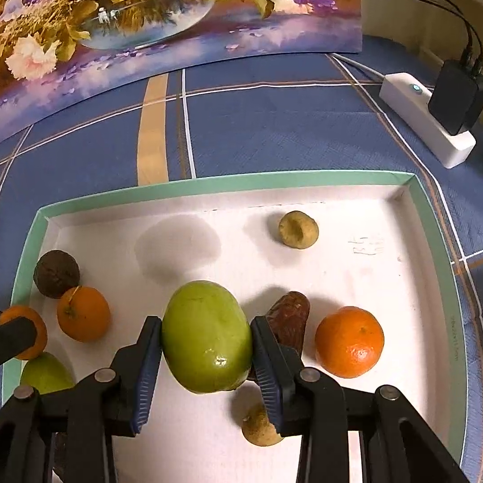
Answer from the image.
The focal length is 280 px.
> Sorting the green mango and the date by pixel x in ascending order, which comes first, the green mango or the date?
the green mango
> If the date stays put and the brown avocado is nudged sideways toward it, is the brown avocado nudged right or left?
right
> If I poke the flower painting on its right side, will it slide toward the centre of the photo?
no
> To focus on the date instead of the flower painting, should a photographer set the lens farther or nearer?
nearer
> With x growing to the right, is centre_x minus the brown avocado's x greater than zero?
yes
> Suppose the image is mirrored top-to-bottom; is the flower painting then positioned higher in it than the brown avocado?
no
